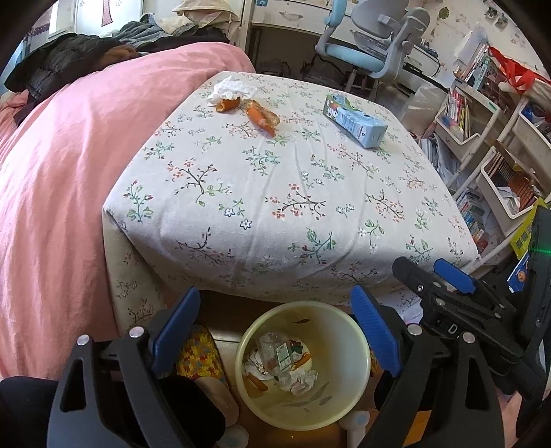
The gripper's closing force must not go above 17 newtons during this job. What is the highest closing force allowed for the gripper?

The closing force is limited to 17 newtons.

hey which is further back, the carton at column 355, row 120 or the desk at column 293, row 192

The carton.

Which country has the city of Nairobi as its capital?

Nairobi is the capital of Kenya.

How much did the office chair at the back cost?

Can't tell from the photo.

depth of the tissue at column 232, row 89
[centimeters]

About 28.7 cm.

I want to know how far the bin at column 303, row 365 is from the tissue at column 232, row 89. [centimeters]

About 61.4 cm.

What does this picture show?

A robot gripper's view of a room with a table under a floral cloth, a bin of rubbish below it, a pink-covered bed on the left and cluttered shelves on the right.

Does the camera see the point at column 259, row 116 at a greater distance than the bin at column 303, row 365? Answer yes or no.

No.

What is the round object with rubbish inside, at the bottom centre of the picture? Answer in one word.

Bin

